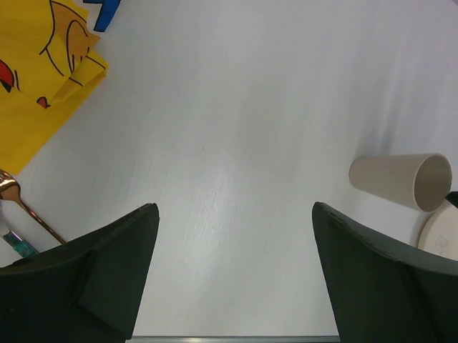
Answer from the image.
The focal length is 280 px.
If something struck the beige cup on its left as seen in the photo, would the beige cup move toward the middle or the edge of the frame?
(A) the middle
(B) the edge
B
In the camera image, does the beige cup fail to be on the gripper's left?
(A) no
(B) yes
B
